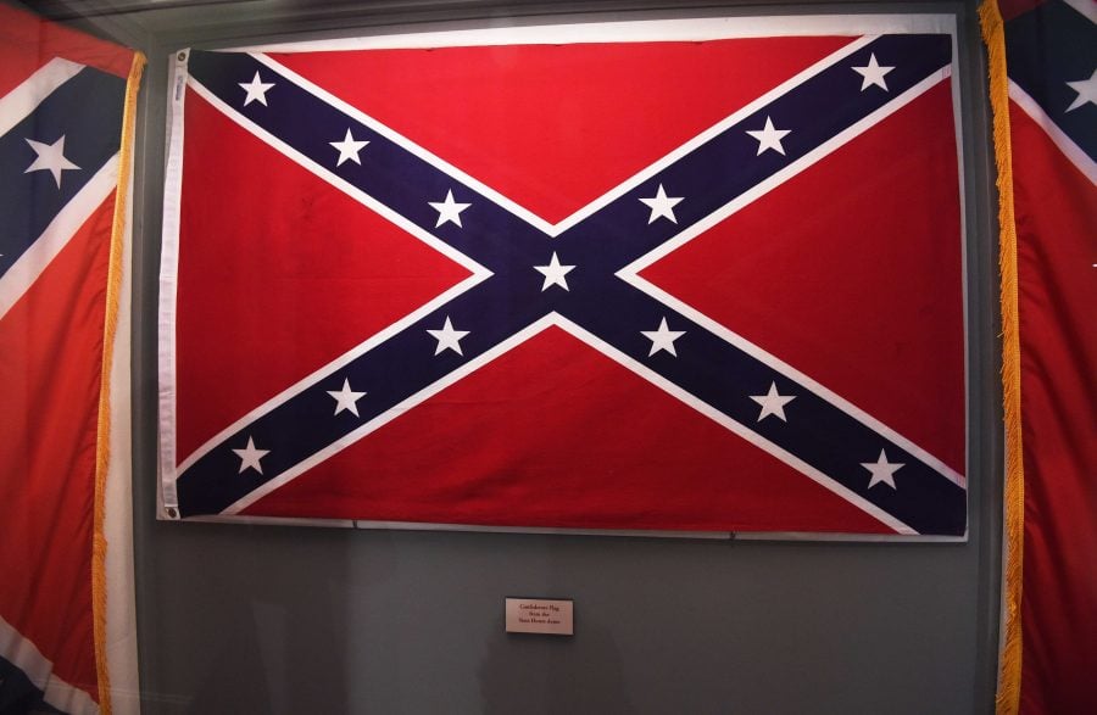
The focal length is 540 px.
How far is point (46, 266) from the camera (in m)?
1.016
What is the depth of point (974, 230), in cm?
102.7
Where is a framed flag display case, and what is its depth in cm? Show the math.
Pixel: (573, 277)
Edges: (165, 283), (963, 271)
Apparent size = √((963 - 165)² + (283 - 271)²) = 798 px
Real size ≈ 150.0 cm
Distance = focal length · real size / apparent size = 540 · 150.0 / 798 = 101.5 cm
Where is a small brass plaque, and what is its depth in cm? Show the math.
Pixel: (540, 616)
Edges: (507, 614), (573, 619)
Apparent size = √((573 - 507)² + (619 - 614)²) = 66 px
Real size ≈ 12.6 cm
Distance = focal length · real size / apparent size = 540 · 12.6 / 66 = 103.1 cm
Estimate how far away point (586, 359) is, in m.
1.004
